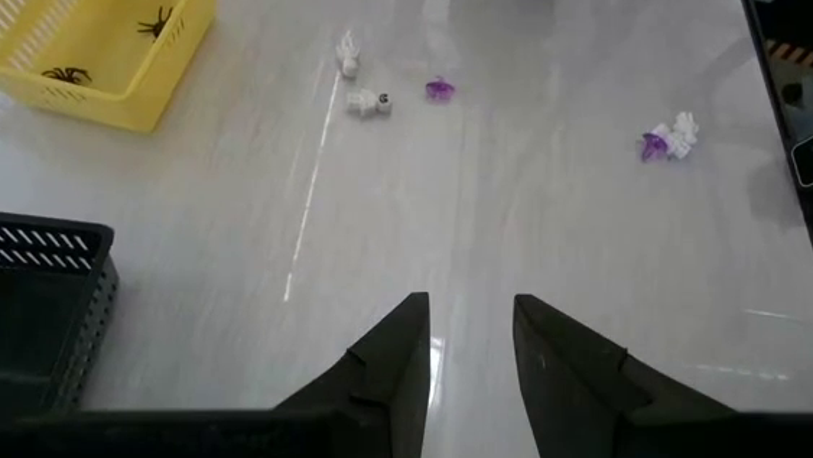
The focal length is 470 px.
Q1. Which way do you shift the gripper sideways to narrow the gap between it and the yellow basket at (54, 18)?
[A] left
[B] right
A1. [A] left

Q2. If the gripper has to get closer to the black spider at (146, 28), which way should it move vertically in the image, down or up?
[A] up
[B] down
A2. [A] up

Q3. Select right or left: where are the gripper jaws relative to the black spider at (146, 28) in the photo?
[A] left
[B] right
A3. [B] right

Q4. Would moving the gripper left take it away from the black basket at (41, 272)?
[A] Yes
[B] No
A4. [B] No

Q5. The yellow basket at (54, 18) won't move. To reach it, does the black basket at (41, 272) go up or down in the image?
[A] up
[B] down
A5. [A] up

